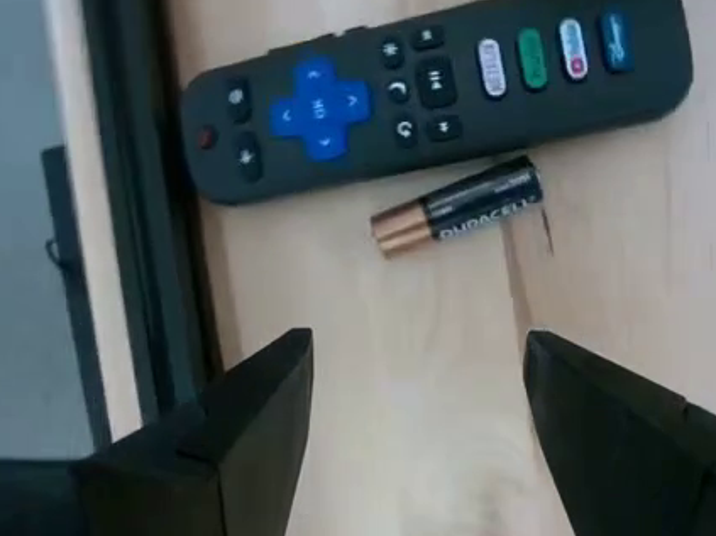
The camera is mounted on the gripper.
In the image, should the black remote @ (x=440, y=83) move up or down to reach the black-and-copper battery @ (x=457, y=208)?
down
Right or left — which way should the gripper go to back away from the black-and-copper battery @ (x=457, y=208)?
left
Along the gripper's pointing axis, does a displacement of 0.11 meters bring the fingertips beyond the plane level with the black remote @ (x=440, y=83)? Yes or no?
yes
